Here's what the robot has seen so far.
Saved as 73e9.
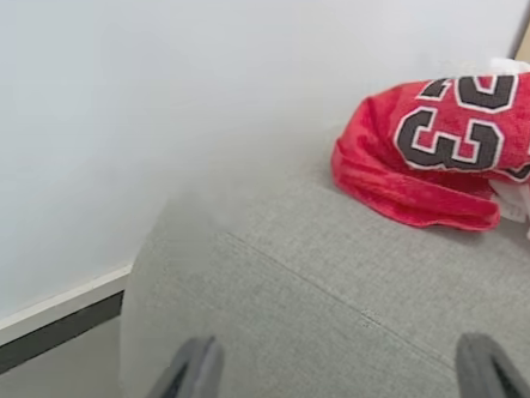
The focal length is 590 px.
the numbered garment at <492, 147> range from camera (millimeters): 409
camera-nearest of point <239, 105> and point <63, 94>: point <63, 94>
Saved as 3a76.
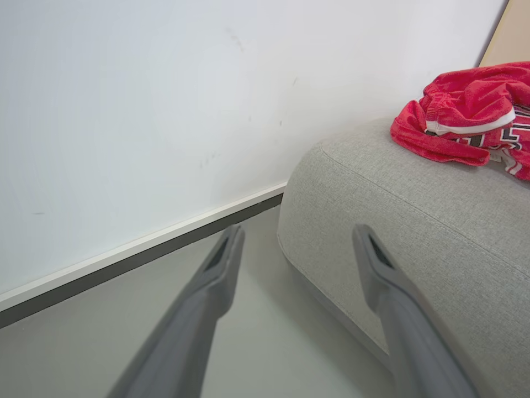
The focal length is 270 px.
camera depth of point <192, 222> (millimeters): 649
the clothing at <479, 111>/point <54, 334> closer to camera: clothing at <479, 111>
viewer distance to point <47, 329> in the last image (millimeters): 496
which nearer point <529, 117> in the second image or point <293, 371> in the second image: point <529, 117> in the second image
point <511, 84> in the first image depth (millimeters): 406
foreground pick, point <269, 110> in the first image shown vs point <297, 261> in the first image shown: point <297, 261> in the first image shown
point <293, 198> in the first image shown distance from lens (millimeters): 456
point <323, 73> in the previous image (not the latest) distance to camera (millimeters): 976
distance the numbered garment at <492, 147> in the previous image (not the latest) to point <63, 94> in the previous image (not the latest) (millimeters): 424
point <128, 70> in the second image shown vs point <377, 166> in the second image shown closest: point <377, 166> in the second image shown
